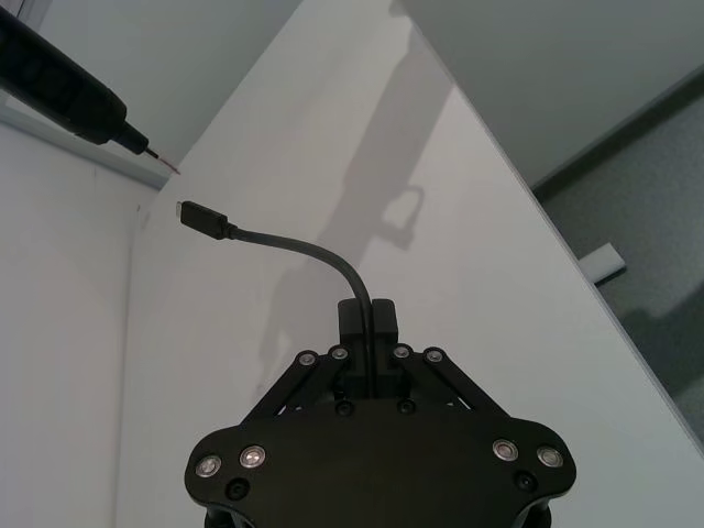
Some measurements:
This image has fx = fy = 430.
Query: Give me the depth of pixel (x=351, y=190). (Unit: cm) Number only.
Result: 37.8
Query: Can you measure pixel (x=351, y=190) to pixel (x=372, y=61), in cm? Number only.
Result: 14.4
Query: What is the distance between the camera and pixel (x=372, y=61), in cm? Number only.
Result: 42.2
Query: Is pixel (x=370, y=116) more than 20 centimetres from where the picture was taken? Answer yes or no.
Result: yes
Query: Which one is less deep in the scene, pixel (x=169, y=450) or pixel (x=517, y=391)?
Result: pixel (x=517, y=391)
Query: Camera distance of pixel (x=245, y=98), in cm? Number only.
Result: 65.2
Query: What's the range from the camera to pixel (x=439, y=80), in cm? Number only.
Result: 34.1
